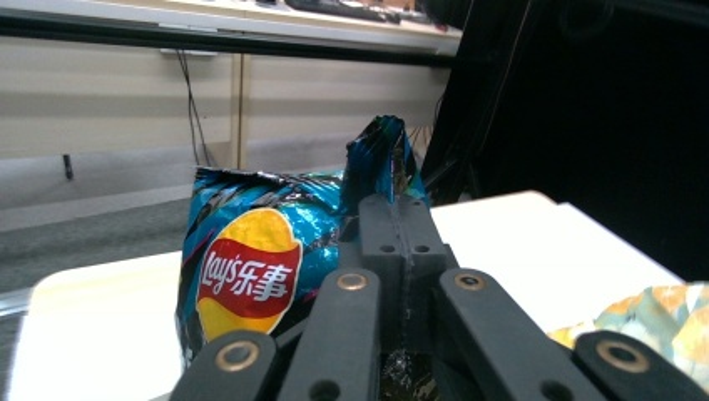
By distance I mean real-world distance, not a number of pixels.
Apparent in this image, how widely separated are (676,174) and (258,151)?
1.653 meters

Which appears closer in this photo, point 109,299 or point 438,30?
point 109,299

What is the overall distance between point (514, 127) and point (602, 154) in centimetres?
37.7

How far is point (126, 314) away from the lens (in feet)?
1.071

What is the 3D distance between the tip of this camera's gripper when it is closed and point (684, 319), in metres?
0.328

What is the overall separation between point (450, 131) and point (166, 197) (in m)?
1.222

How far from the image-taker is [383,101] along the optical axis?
180.8 cm

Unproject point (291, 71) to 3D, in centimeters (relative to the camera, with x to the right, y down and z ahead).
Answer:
(-25.0, -51.7, 144.1)

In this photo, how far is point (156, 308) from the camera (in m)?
0.338

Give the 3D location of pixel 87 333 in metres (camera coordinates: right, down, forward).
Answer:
(-0.227, 0.113, 0.306)

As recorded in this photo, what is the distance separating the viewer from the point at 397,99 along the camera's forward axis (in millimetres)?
1853

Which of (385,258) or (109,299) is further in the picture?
(109,299)

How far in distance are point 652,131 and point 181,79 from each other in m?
1.565

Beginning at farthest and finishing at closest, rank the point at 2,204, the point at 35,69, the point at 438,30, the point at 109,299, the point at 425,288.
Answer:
the point at 438,30
the point at 2,204
the point at 35,69
the point at 109,299
the point at 425,288

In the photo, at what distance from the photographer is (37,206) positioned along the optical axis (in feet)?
4.151

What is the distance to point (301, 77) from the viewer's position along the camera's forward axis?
4.865ft

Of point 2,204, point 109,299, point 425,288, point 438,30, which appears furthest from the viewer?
point 438,30

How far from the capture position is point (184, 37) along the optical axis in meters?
0.834

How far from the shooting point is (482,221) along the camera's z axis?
570mm

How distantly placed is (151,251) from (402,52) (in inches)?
42.67

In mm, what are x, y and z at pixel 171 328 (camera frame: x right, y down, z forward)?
(-166, 115, 326)

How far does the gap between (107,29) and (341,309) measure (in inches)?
37.34

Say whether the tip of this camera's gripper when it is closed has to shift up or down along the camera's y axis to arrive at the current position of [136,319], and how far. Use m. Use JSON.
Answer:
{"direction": "down", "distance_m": 0.100}

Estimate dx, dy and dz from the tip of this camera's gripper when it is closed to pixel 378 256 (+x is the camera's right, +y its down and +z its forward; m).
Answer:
(-0.004, 0.006, -0.029)

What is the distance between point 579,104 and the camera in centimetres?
135.8

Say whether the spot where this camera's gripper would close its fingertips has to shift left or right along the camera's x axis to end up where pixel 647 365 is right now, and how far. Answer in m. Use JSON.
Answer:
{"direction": "right", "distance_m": 0.034}

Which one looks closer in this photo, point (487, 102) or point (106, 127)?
point (106, 127)
